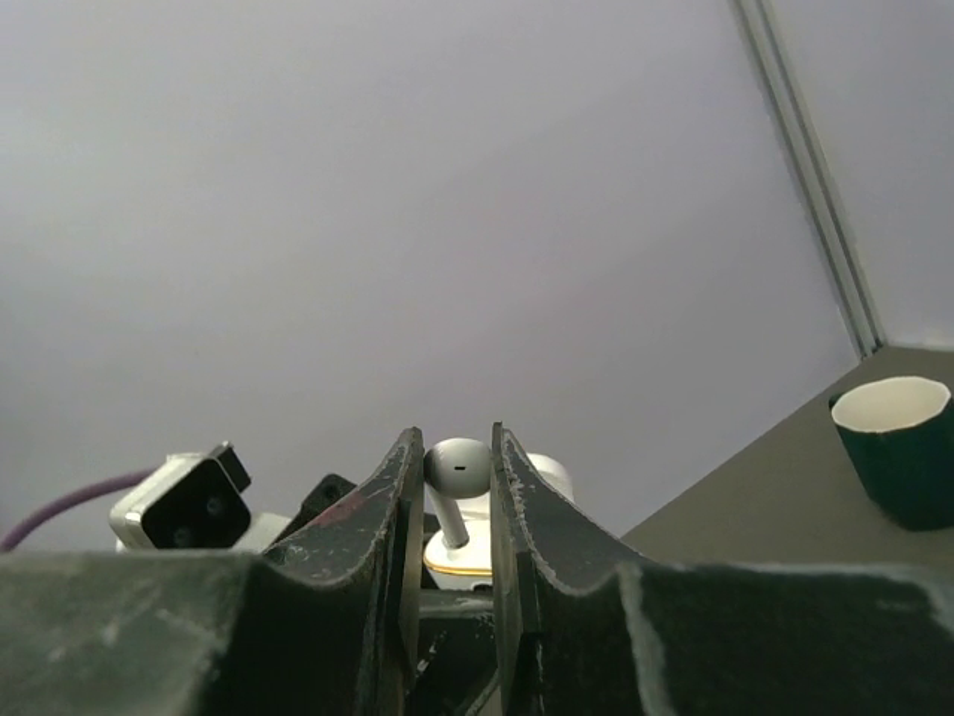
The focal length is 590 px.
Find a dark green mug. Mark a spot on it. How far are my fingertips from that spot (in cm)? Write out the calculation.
Where the fingertips would meet: pixel (462, 442), depth ≈ 14.9 cm
Dark green mug: pixel (896, 421), depth ≈ 48.4 cm
Forward = object depth - fingertip depth = 48.4 - 14.9 = 33.5 cm
Right of the fingertips ≈ 35.5 cm
Down from the fingertips ≈ 2.9 cm
Distance = sqrt(forward^2 + right^2 + down^2) = sqrt(33.5^2 + 35.5^2 + 2.9^2) = 48.9 cm
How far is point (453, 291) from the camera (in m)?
0.650
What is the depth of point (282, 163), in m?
0.584
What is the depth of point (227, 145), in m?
0.568
